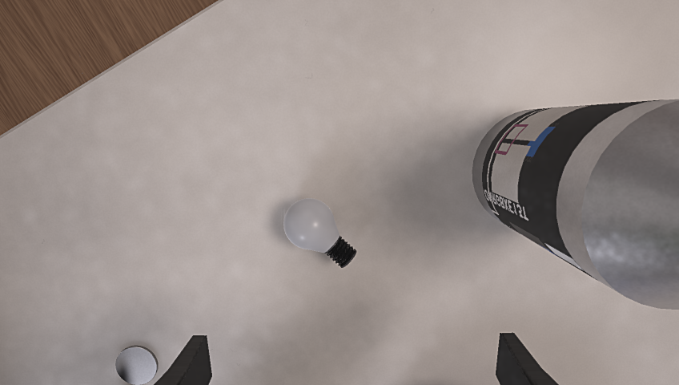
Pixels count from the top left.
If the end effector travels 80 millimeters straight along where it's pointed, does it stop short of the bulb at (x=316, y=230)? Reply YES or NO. NO.
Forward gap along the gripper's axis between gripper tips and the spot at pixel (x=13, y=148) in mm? 72 millimeters.
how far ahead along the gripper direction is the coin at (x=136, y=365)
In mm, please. 55 millimeters.
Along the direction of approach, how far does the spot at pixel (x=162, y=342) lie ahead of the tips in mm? 59 millimeters.
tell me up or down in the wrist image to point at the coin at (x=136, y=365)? Down.
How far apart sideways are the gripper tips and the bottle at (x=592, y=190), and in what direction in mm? Right: 66 millimeters.
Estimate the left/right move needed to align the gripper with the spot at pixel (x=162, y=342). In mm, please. Left: 103 millimeters.
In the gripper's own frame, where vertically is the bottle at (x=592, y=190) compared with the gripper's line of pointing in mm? Up: 72 millimeters.
